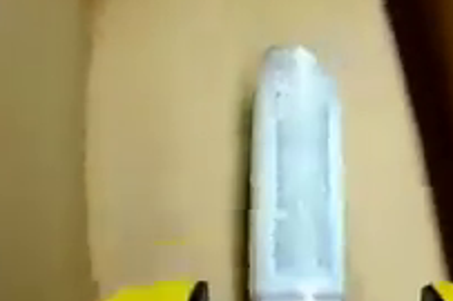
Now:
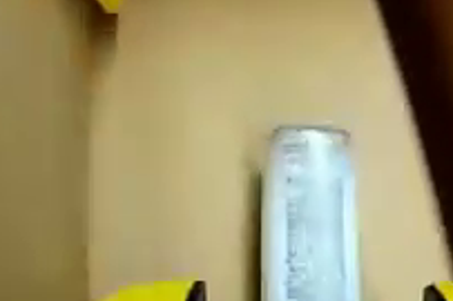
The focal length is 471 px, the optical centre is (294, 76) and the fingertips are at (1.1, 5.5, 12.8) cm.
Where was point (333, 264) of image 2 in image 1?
[318, 179]
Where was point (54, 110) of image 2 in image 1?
[61, 35]
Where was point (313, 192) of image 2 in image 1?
[300, 110]
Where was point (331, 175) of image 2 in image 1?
[317, 97]
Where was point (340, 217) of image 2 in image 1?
[326, 137]
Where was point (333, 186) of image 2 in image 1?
[320, 108]
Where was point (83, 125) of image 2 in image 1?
[86, 49]
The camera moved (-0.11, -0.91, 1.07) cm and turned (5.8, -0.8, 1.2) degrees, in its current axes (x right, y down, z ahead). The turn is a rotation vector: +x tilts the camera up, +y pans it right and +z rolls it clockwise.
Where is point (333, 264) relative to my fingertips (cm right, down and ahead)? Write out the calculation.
Same point in image 1: (318, 179)
Lens distortion: too large to triangulate
Depth by eye: about 12.6 cm
Right of the camera: about 1.1 cm
Down from the camera: about 5.3 cm
Offset = (right, down, depth) - fingertips = (1.1, 5.3, 12.6) - (1.1, 5.5, 12.8) = (0.0, -0.2, -0.2) cm
Between the fingers? yes
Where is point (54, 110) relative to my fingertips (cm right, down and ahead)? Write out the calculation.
Same point in image 1: (61, 35)
Lens distortion: too large to triangulate
Depth by eye: about 13.5 cm
Right of the camera: about -7.6 cm
Down from the camera: about 1.1 cm
Offset = (right, down, depth) - fingertips = (-7.6, 1.1, 13.5) - (1.1, 5.5, 12.8) = (-8.7, -4.4, 0.7) cm
Between the fingers? no
